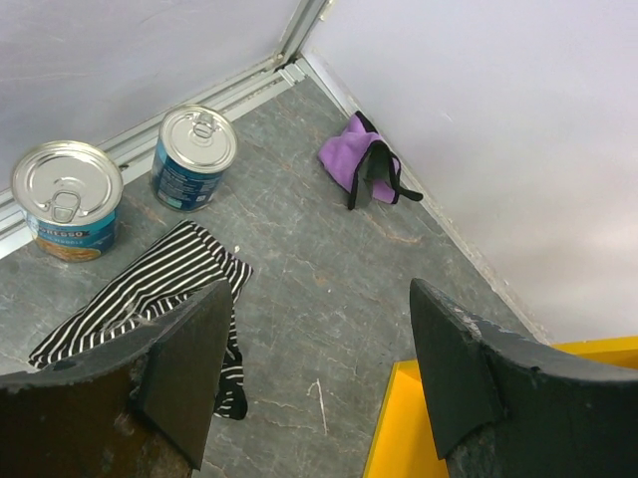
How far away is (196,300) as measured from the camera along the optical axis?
0.120 meters

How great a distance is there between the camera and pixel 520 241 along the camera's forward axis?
0.646 metres

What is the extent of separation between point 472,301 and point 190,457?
664 millimetres

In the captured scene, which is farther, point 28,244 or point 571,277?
point 571,277

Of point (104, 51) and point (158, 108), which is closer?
point (104, 51)

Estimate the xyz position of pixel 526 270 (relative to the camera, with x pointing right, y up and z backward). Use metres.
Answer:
(0.350, -0.055, -0.671)

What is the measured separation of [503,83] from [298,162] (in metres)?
0.313

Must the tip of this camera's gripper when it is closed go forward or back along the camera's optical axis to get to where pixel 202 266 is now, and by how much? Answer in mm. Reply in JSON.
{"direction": "forward", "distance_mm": 303}

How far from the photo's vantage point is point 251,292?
50.6 cm

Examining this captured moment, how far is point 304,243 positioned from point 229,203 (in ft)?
0.393

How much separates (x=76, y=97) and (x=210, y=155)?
15.6 cm

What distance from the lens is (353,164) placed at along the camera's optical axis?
0.587 meters

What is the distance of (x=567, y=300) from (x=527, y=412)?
2.330 feet

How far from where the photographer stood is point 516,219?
62.7 cm

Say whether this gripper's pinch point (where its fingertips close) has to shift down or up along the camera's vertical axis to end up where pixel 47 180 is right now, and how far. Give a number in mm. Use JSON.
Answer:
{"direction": "up", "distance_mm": 70}

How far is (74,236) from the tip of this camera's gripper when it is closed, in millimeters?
310

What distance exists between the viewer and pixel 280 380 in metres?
0.486

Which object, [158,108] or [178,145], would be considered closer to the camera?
[178,145]

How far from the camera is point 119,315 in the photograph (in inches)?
15.37

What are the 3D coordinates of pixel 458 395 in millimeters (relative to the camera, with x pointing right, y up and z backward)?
(32, -38, -94)

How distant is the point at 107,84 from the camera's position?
1.422 feet

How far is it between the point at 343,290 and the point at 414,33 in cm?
39.1

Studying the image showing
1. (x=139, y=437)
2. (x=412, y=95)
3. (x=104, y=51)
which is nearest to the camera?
(x=139, y=437)

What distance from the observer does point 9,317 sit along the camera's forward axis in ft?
1.248

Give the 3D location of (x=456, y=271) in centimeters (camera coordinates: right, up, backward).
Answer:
(23.5, -5.9, -69.7)

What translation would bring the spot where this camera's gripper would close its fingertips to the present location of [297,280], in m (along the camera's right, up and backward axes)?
(-0.036, -0.039, -0.393)

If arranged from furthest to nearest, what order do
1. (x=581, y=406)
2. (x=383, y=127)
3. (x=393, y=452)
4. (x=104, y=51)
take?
(x=383, y=127), (x=393, y=452), (x=104, y=51), (x=581, y=406)
